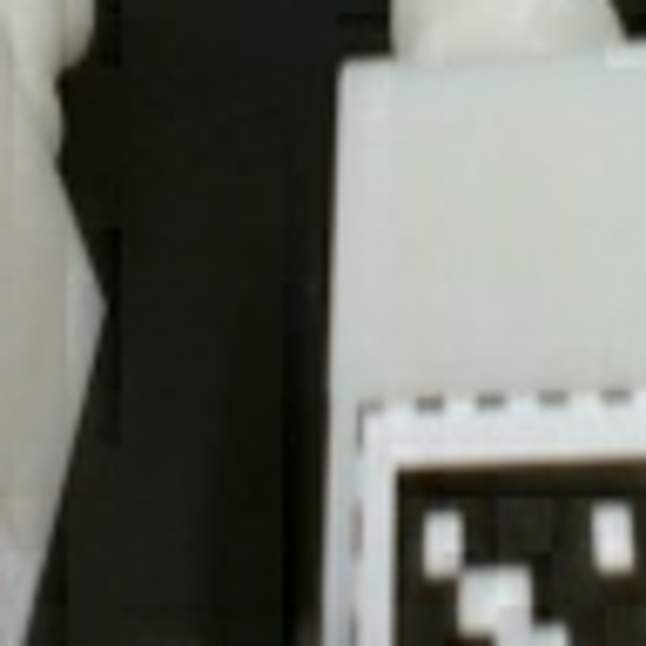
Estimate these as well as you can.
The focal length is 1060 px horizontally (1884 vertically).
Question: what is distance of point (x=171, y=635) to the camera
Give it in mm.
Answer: 113 mm.

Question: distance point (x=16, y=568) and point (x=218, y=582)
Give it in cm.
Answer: 1.9 cm.

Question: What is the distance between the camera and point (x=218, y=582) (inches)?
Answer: 4.5 in.

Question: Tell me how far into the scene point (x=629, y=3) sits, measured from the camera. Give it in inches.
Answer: 5.0 in.

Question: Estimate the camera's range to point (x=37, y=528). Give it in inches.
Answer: 4.5 in.

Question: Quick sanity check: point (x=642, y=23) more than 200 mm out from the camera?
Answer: No.

